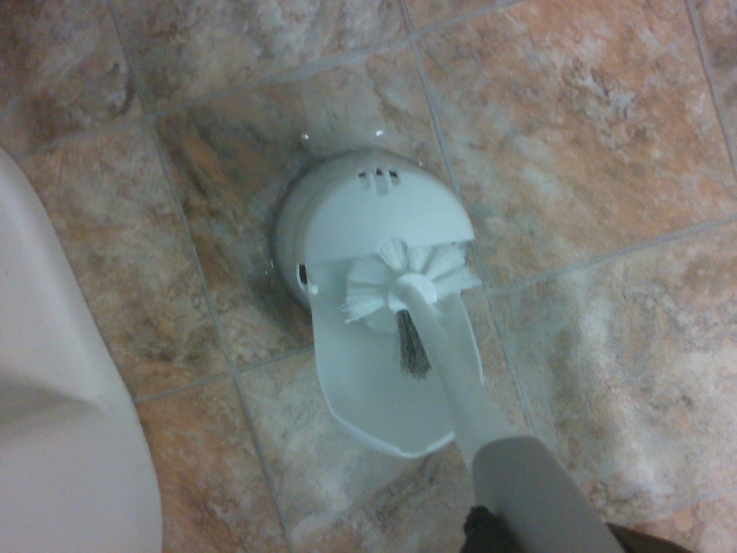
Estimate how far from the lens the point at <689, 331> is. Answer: The estimated depth of the point at <689, 331> from the camera is 51.5 cm.
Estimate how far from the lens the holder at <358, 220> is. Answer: The estimated depth of the holder at <358, 220> from the camera is 32.9 cm.
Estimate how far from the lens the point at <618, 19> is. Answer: The estimated depth of the point at <618, 19> from the camera is 50.1 cm.
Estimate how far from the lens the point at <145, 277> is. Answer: The estimated depth of the point at <145, 277> from the camera is 51.0 cm.
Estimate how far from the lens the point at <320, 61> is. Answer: The estimated depth of the point at <320, 61> from the camera is 50.1 cm.
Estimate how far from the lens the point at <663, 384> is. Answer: The estimated depth of the point at <663, 384> from the camera is 51.7 cm.
